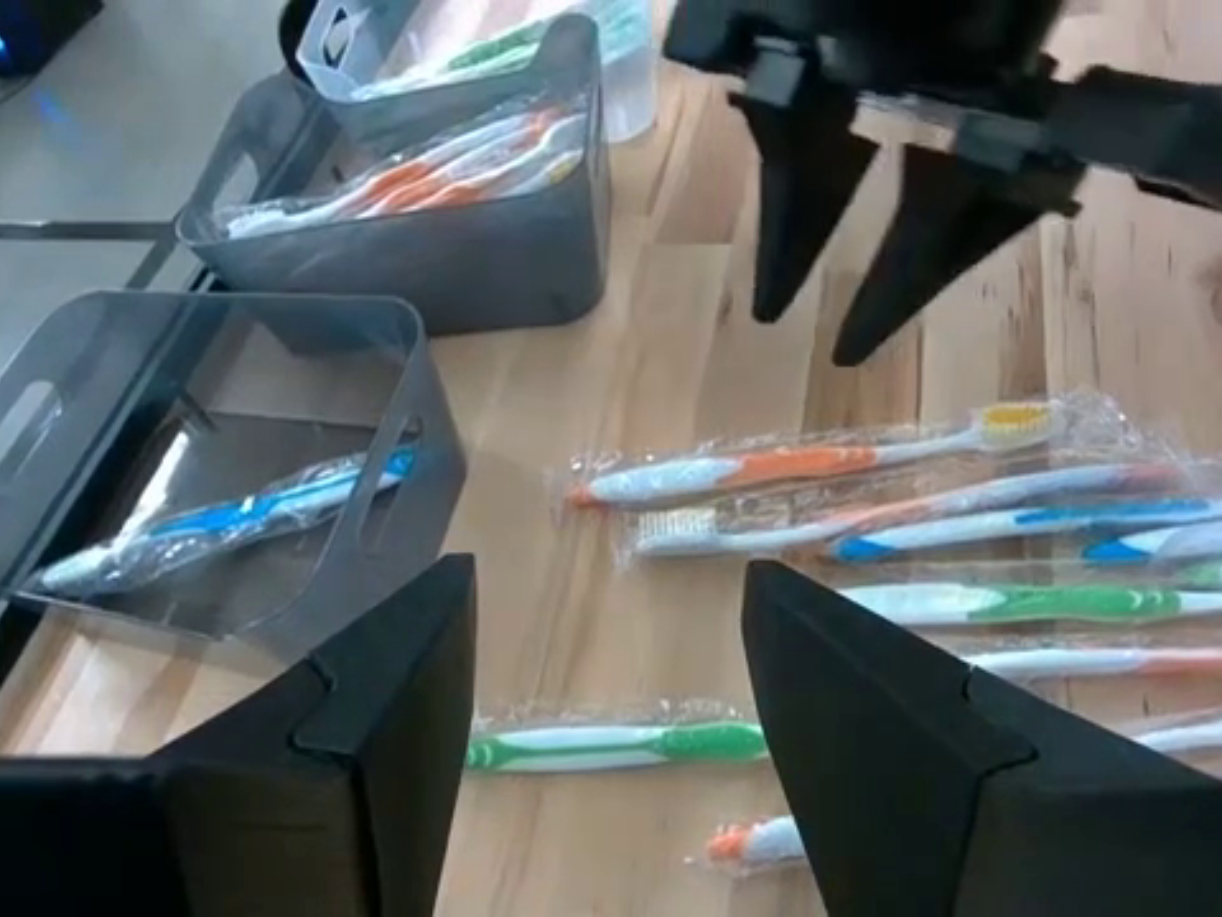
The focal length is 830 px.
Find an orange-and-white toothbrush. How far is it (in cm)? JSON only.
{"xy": [1006, 429], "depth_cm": 31.0}
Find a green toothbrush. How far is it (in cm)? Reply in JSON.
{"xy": [561, 750], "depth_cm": 27.9}
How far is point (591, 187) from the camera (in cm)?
36.4
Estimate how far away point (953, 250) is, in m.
0.253
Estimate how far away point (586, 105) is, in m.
0.377
